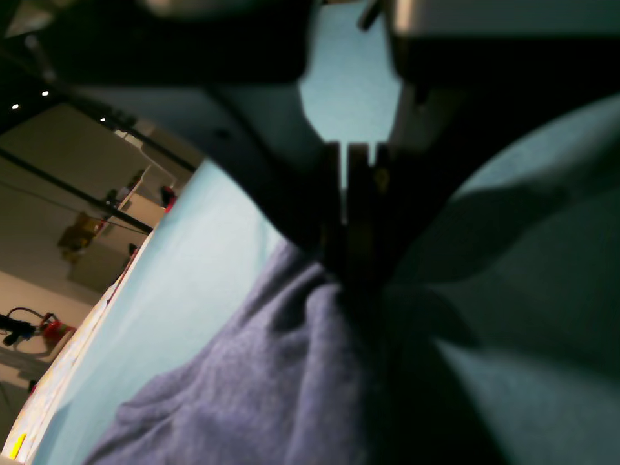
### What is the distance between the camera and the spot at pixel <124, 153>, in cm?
480.1 cm from the camera.

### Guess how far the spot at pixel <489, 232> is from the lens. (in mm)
87 mm.

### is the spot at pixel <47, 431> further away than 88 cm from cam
No

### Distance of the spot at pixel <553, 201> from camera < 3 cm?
No

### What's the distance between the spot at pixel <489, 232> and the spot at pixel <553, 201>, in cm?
Close to 1.6 cm.

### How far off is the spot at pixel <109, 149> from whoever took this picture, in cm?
Estimated at 471.7 cm.

